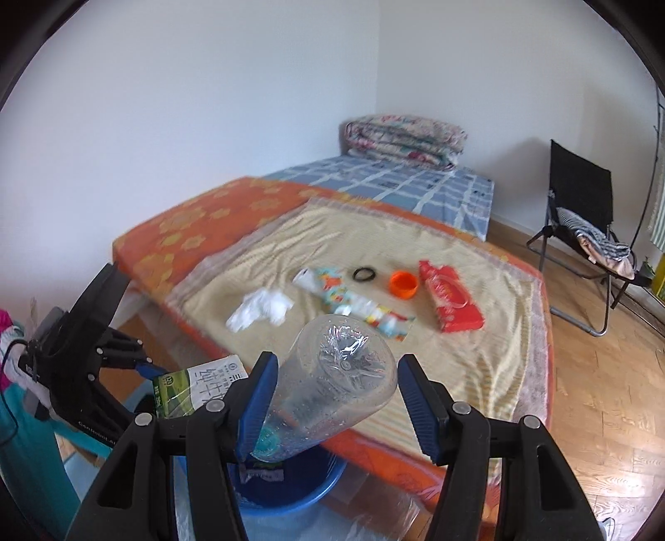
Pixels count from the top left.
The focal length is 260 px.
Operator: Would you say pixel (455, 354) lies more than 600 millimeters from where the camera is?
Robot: nope
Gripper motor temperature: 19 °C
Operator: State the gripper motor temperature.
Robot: 19 °C
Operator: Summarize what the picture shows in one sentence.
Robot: Two black grippers hold a clear plastic bottle and a green and white packet in a bright room, in front of a cloth-covered surface with small items scattered on it.
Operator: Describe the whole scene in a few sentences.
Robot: A black gripper holds a clear plastic bottle above a blue tub, while a second black gripper on the left holds a green and white packet. Behind them, a bed-like surface with an orange patterned cover and a beige cloth holds several small items, including a red packet and an orange ring-shaped object. Folded patterned bedding lies at the far end, and a black folding chair stands on the right.
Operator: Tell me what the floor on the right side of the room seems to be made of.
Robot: Wood, or wood-look planks
